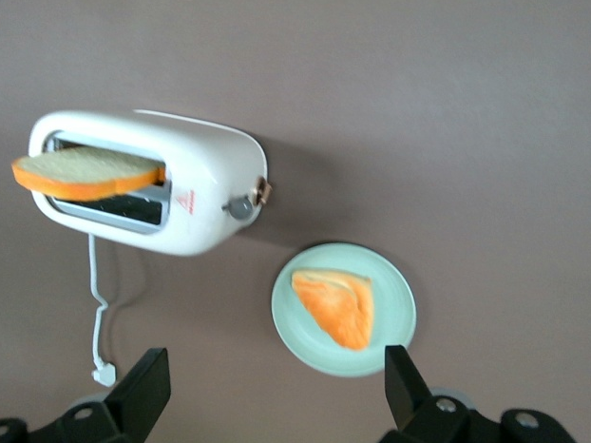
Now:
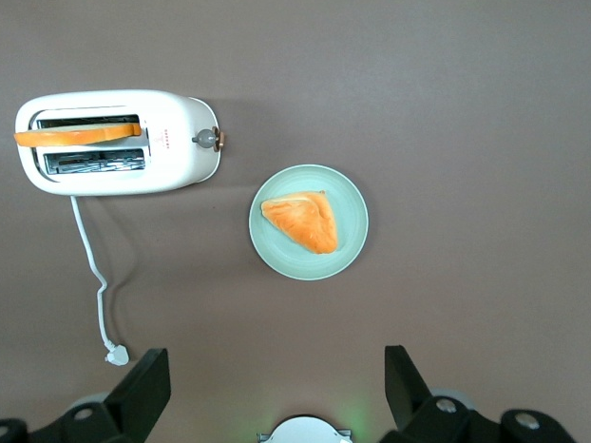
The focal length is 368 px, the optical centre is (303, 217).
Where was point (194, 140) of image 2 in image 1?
[224, 206]
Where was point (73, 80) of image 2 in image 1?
[123, 78]
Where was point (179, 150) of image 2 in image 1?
[203, 218]
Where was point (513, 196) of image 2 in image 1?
out of view
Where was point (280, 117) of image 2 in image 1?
[342, 180]
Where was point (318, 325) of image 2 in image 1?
[322, 415]
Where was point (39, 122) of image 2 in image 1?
[57, 140]
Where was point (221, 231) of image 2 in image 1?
[242, 285]
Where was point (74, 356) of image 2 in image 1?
[64, 358]
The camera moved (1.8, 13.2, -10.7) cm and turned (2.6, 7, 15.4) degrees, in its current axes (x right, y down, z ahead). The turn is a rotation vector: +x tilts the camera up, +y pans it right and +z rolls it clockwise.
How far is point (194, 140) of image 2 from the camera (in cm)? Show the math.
Match in image 1: (224, 206)
Lens distortion: small
With the camera's turn undone = (224, 206) rotated by (-2.6, -7, -15.4) degrees = (178, 251)
Shift in y = 251 − 140 = 111 px
Pixels from centre = 251 − 217 = 34 px
Depth = (focal length × move down − pixels from centre × move ahead) ÷ shift = (368 × 13.2 − 34 × (-10.7)) ÷ 111 = (4857.6 − (-363.8)) ÷ 111 = 5221.4 ÷ 111 = 47.0 cm
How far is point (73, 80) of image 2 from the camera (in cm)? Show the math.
Match in image 1: (123, 78)
Lens distortion: small
With the camera's turn undone = (123, 78) rotated by (-2.6, -7, -15.4) degrees = (36, 149)
Shift in y = 149 − 80 = 69 px
Pixels from centre = 149 − 217 = -68 px
Depth = (focal length × move down − pixels from centre × move ahead) ÷ shift = (368 × 13.2 − (-68) × (-10.7)) ÷ 69 = (4857.6 − 727.6) ÷ 69 = 4130 ÷ 69 = 59.9 cm
